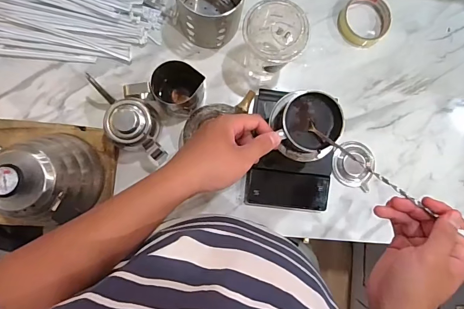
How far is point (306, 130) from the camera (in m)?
0.428
